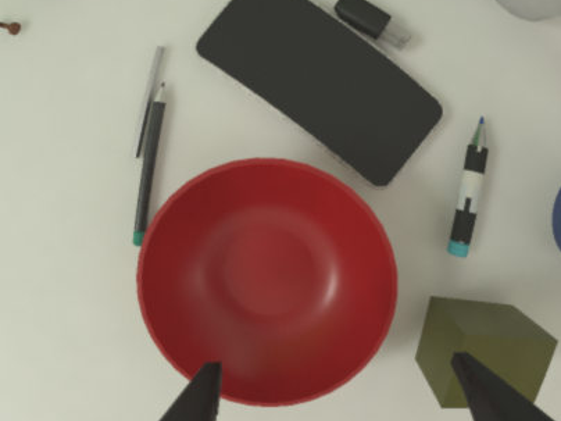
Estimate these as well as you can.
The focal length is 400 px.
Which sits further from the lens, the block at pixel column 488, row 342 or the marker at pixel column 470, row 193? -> marker
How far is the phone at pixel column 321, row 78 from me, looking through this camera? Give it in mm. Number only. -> 215
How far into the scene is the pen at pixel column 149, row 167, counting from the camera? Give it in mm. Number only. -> 225
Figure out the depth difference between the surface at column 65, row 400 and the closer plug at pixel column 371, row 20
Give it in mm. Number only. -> 53
